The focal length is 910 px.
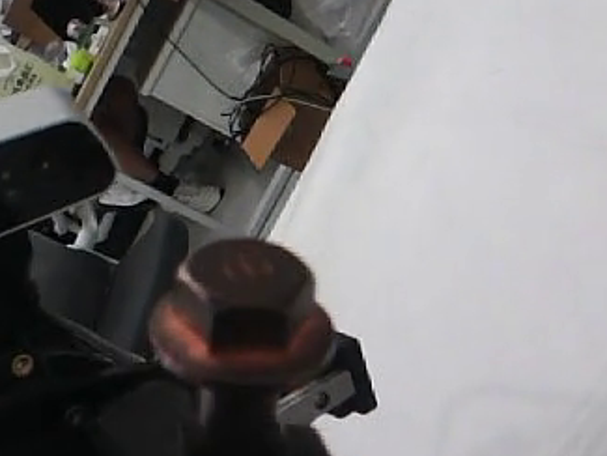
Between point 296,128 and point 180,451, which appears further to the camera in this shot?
point 296,128

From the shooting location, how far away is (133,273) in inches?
91.53

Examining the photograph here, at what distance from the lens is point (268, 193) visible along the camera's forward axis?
2.756 metres

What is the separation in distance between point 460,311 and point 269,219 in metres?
2.284

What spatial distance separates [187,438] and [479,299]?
0.321 m

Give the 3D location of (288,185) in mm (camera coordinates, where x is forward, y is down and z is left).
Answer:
(2761, -128, 46)

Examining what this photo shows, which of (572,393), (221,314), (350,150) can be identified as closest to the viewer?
(221,314)

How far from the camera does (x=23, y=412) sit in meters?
0.162

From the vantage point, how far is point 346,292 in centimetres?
53.0

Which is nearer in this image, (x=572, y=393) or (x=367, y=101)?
(x=572, y=393)

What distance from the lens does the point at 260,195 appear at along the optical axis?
2.806 meters

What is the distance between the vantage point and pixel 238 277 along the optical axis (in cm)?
9.7

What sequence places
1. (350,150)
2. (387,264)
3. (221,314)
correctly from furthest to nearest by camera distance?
(350,150)
(387,264)
(221,314)

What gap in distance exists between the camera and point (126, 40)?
2431 millimetres

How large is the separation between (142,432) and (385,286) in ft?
1.125

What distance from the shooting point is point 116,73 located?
104.58 inches

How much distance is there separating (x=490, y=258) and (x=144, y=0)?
2.149 m

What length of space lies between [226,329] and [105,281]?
7.881 feet

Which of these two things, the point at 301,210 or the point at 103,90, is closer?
the point at 301,210

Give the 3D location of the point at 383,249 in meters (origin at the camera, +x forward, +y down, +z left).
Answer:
(0.512, 0.012, -0.044)

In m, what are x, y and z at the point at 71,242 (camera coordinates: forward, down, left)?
(2.728, 0.043, 0.705)

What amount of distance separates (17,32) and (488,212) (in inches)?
106.63

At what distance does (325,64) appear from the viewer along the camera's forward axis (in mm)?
2287
